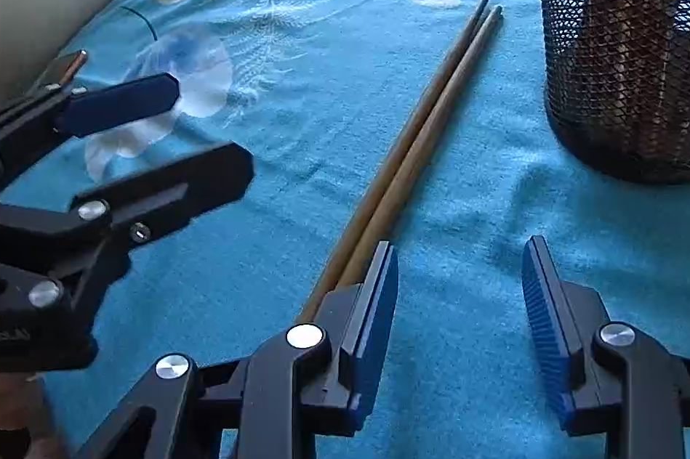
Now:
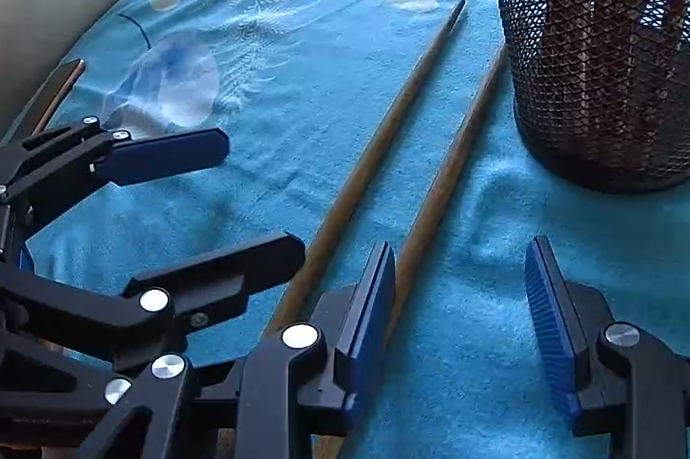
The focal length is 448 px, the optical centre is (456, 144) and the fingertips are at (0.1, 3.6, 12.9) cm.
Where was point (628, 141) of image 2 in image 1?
[664, 132]
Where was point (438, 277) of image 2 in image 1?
[476, 267]
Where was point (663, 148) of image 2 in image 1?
out of view
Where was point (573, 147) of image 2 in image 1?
[608, 137]
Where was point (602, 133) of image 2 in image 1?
[638, 124]
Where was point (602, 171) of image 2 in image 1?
[636, 162]
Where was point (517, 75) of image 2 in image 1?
[553, 65]
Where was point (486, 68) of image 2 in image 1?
[513, 63]
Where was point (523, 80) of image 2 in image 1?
[560, 71]
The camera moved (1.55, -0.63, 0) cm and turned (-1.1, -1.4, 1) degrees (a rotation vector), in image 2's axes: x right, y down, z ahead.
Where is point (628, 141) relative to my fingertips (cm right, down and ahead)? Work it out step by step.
In image 1: (664, 132)
Lens distortion: too large to triangulate
Estimated depth ≈ 12.2 cm
Right of the camera ≈ 4.9 cm
Down from the camera ≈ -0.1 cm
From the fingertips = (right, down, depth) − fingertips = (4.9, -0.1, 12.2) − (0.1, 3.6, 12.9) = (4.8, -3.7, -0.7) cm
Is that point where the fingertips would close? no
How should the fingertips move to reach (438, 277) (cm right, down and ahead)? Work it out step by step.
In image 1: (476, 267)
Lens distortion: small
Without the rotation = (476, 267) rotated by (1.1, 1.4, -1) degrees = (489, 258)
Shift in x = 489 − 438 = 51 px
Pixels from centre = 489 − 456 = 33 px
Depth = (focal length × move right − pixels from centre × move ahead) ÷ shift = (448 × 1.55 − 33 × 0) ÷ 51 = (694.4 − 0) ÷ 51 = 694.4 ÷ 51 = 13.6 cm
Right of the camera ≈ -0.6 cm
Down from the camera ≈ 4.2 cm
From the fingertips = (right, down, depth) − fingertips = (-0.6, 4.2, 13.6) − (0.1, 3.6, 12.9) = (-0.7, 0.6, 0.7) cm
Is that point where the fingertips would close? maybe
